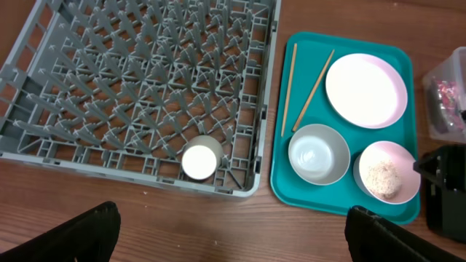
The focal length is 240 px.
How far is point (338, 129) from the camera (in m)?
0.520
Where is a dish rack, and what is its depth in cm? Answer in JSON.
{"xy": [133, 76], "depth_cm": 52.9}
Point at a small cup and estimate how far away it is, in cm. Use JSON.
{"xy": [202, 153], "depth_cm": 37.9}
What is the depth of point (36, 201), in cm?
45.4
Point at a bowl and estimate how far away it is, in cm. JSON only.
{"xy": [319, 156], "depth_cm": 49.3}
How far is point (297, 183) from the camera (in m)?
0.481
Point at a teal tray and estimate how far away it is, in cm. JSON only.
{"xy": [332, 199], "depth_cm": 47.5}
